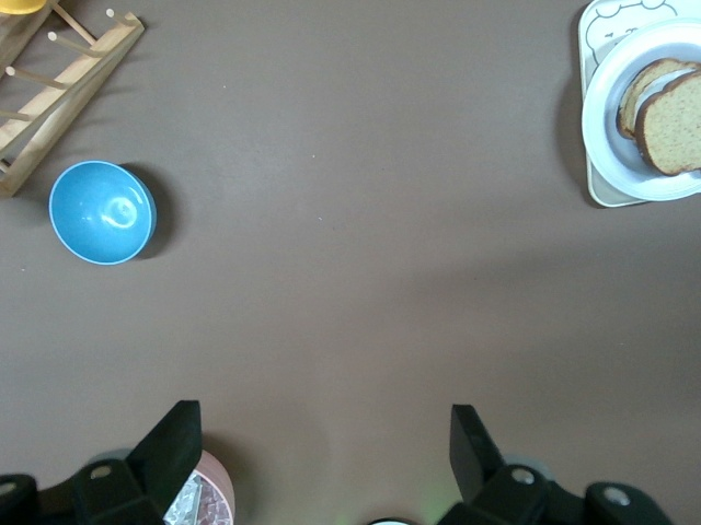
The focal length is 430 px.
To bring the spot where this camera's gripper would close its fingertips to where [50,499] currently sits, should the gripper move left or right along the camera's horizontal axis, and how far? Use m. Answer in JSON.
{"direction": "left", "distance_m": 0.062}

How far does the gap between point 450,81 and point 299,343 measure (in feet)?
1.390

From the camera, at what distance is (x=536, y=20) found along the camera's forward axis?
543mm

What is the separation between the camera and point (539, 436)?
25.80 inches

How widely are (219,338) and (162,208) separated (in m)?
0.206

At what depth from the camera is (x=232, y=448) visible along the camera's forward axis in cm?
66.9

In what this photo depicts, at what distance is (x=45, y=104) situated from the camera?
0.522 m

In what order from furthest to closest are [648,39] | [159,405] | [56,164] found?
[159,405]
[56,164]
[648,39]

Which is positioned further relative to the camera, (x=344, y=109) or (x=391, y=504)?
(x=391, y=504)

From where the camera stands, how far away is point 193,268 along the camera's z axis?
0.615 meters

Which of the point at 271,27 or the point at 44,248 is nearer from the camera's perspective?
the point at 271,27

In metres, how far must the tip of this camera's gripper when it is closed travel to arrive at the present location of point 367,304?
0.457

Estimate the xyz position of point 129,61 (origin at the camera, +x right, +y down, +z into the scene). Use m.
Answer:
(-0.299, -0.275, 0.562)

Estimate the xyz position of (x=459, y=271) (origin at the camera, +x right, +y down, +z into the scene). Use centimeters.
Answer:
(15.1, 0.7, 60.8)

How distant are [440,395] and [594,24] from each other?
547 mm

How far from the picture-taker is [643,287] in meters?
0.608

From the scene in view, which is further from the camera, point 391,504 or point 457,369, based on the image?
point 391,504

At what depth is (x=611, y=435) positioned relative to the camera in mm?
653

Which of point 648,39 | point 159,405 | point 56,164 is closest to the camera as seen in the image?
point 648,39

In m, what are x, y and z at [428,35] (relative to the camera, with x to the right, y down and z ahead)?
(0.097, -0.302, 0.549)

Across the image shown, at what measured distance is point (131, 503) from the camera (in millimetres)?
87

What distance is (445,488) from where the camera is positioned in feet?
2.218

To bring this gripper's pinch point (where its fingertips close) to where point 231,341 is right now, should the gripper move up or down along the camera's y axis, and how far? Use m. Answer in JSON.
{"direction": "down", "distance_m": 0.050}

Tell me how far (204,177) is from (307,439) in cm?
42.4

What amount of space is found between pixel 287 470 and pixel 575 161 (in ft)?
2.074

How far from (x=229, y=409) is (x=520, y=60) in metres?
0.651

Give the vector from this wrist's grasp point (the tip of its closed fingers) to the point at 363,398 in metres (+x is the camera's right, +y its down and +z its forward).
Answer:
(0.024, 0.139, 0.484)
